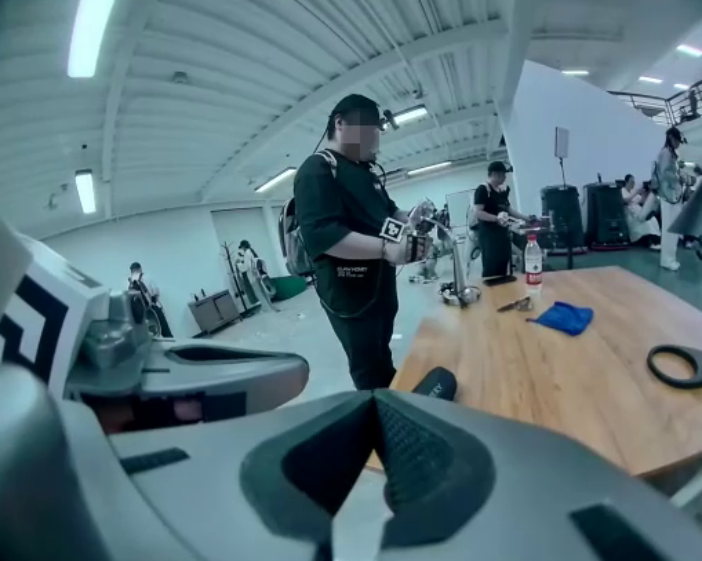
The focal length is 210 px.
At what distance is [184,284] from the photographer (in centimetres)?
371.0

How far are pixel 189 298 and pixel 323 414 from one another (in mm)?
4964

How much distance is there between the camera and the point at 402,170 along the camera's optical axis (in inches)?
191.06

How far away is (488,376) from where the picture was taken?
361 mm

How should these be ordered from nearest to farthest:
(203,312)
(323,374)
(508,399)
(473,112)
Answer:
(508,399) → (323,374) → (473,112) → (203,312)

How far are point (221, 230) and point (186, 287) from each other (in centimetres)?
146.4

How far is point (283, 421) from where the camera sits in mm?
67

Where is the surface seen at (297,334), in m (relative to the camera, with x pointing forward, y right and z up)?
(2.892, -0.775, -0.763)

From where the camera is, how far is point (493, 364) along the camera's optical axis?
389 mm

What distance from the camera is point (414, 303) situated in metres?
2.987

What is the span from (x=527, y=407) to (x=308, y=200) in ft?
2.573

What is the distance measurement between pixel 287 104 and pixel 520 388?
10.822ft

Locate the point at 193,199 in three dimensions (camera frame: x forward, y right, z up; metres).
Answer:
(3.849, -3.416, 1.769)

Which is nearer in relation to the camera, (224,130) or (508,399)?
(508,399)

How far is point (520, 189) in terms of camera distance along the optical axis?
237.2 cm

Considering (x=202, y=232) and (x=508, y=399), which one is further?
(x=202, y=232)

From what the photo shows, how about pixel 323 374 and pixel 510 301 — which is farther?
pixel 323 374

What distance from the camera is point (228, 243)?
4452mm

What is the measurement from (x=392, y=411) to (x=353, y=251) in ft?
1.959

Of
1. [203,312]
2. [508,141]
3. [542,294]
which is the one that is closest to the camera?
[542,294]

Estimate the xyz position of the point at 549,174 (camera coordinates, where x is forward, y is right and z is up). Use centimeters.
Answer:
(210.0, 285.3, 160.8)

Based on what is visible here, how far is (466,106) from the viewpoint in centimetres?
264.3

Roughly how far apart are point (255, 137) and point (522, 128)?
3.940m
